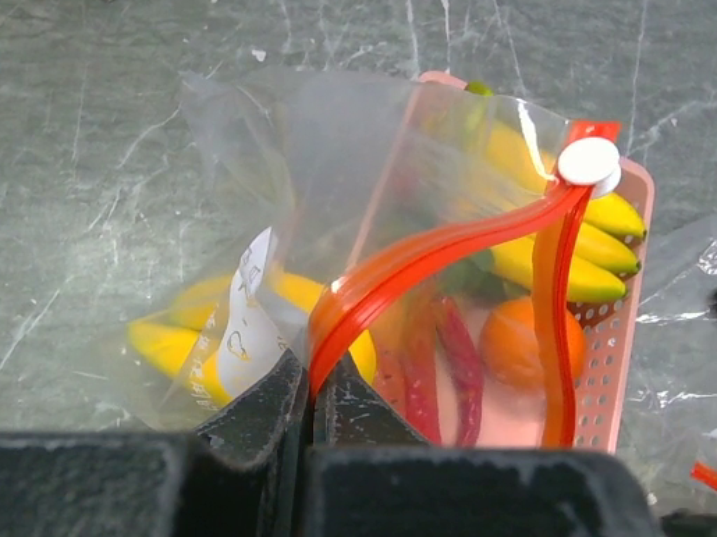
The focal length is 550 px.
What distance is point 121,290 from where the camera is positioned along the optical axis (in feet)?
1.285

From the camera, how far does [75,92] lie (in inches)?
16.83

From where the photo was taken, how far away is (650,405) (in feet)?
1.546

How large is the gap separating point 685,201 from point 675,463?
0.260 meters

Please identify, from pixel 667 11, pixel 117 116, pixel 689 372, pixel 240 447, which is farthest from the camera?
pixel 667 11

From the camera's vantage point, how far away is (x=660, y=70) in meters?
0.605

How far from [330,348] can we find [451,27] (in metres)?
0.513

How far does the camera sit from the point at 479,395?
43.1 centimetres

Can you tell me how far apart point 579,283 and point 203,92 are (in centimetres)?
33.4

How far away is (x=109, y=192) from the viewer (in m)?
0.410

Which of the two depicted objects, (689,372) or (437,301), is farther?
(689,372)

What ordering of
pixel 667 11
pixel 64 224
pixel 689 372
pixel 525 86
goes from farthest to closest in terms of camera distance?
pixel 667 11
pixel 525 86
pixel 689 372
pixel 64 224

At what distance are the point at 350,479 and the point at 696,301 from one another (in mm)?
582

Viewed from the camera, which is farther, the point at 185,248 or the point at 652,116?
the point at 652,116

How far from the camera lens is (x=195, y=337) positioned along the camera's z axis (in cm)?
38.1

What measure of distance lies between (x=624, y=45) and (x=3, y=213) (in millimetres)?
624

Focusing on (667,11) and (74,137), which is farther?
(667,11)

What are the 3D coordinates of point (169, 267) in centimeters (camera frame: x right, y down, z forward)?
(-14.2, -0.1, 40.5)

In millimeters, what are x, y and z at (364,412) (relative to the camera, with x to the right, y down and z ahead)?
(1, 24, 90)

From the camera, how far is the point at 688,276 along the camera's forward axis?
20.64 inches

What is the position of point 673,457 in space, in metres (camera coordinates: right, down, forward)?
(0.267, 0.160, 0.462)

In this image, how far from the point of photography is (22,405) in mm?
353

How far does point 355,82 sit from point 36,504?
1.607 ft
